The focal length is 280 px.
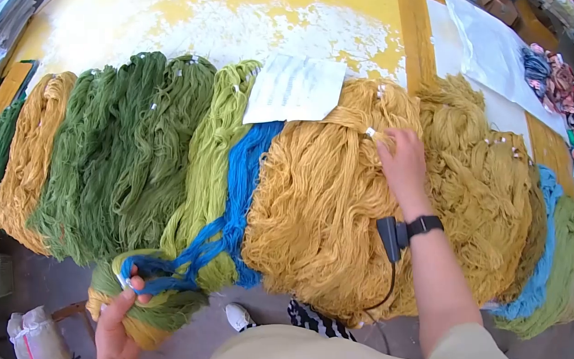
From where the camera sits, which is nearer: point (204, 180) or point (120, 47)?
point (204, 180)

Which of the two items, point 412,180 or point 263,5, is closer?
point 412,180

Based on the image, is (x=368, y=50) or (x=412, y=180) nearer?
(x=412, y=180)

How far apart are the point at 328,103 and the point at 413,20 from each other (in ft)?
2.045

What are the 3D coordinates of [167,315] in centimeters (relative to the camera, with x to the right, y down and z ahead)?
(-15.3, 16.9, 30.6)

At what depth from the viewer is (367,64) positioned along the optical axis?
77.3 centimetres

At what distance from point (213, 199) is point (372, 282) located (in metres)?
0.372

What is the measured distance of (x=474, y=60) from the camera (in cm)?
80.3

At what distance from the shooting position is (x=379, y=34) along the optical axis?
807 millimetres

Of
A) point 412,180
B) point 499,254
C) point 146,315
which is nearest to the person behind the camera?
point 146,315

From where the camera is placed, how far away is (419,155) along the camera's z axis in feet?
1.440

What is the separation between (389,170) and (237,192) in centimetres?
30.5

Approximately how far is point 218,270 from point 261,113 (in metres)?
0.341

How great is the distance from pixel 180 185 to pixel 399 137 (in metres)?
0.443

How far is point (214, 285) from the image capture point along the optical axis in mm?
545

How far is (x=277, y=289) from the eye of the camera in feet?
1.938

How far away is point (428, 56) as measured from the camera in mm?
811

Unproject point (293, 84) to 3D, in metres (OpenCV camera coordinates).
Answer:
(0.017, -0.222, 0.632)

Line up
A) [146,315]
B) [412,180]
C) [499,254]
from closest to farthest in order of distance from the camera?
1. [146,315]
2. [412,180]
3. [499,254]

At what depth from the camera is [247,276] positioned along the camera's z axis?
57.8 centimetres

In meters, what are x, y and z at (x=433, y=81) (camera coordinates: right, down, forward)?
(0.464, -0.329, 0.782)

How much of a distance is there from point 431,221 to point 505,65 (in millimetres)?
1061

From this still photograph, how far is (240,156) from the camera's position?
0.592 metres
